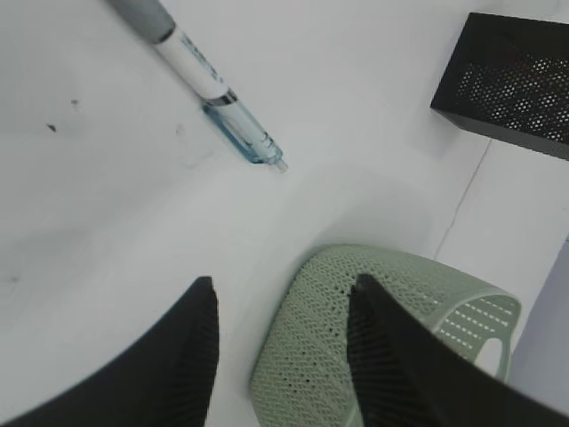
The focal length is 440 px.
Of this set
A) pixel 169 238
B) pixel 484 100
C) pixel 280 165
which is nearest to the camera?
pixel 169 238

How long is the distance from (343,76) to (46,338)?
190mm

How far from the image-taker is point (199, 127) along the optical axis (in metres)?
0.19

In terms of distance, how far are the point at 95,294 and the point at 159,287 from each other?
30 millimetres

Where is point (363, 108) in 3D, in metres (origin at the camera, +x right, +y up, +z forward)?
(0.047, 0.054, 0.269)

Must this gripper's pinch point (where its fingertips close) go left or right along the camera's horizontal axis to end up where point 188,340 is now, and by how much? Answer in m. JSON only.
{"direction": "left", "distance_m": 0.018}

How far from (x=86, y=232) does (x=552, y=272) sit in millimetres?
1055

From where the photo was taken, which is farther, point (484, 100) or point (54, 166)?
point (484, 100)

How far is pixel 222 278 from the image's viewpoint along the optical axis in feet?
0.77

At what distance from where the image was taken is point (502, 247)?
59.7cm

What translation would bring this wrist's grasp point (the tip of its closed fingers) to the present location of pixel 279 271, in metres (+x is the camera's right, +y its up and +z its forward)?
(-0.003, -0.021, 0.146)

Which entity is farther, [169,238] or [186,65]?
[169,238]

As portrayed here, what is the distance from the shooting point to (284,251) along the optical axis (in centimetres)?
26.3

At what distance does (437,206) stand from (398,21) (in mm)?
193

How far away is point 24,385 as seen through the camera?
0.570 ft

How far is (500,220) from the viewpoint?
54.7cm

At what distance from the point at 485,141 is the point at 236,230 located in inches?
11.96

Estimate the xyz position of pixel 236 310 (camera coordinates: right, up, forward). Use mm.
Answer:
(-28, -66, 251)

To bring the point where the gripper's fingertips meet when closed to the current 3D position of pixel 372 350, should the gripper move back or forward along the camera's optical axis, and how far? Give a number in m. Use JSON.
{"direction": "back", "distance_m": 0.027}

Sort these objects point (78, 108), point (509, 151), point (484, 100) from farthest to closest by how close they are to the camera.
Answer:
point (509, 151)
point (484, 100)
point (78, 108)

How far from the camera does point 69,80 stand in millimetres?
147

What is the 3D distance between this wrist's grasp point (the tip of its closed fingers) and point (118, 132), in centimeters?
9.1

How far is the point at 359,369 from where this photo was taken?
106mm

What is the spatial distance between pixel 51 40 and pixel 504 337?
37.9 centimetres

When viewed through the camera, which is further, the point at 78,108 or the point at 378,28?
the point at 378,28

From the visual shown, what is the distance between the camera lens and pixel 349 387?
0.23m

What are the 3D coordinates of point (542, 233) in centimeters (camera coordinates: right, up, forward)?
(42.8, -6.2, 73.4)
